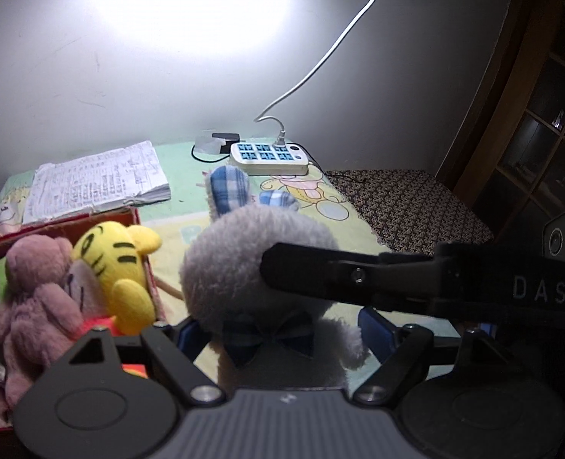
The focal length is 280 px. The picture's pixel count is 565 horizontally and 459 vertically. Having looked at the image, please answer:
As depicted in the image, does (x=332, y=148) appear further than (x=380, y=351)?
Yes

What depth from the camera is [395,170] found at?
1086 mm

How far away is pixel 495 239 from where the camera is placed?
1.14 metres

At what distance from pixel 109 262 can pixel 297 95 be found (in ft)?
2.17

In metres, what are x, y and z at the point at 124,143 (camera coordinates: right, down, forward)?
(-0.364, -0.199, 0.558)

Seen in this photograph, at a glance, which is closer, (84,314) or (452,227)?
(84,314)

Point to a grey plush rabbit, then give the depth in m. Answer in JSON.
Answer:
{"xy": [251, 263], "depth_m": 0.112}

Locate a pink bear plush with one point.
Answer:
(34, 293)

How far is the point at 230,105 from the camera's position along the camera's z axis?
0.63m

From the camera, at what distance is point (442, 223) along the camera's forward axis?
2.868 feet

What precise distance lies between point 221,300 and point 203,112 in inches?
23.86

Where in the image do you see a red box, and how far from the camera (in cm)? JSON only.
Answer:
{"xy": [53, 227], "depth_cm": 21.2}

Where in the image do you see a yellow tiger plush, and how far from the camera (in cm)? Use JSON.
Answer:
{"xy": [118, 270], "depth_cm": 18.4}

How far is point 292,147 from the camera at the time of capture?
644 millimetres

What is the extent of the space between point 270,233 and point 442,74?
1.12 meters

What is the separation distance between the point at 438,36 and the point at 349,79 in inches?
16.59

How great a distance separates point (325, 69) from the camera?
67.0 centimetres

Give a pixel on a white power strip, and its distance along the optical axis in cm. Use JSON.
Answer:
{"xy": [268, 158], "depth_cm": 58.8}

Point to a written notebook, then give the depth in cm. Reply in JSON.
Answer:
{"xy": [99, 183], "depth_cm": 43.6}

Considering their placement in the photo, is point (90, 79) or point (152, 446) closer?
point (152, 446)

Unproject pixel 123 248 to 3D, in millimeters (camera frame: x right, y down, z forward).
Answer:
(-123, 14, 194)

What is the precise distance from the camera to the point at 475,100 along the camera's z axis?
998mm

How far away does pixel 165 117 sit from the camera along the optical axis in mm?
574
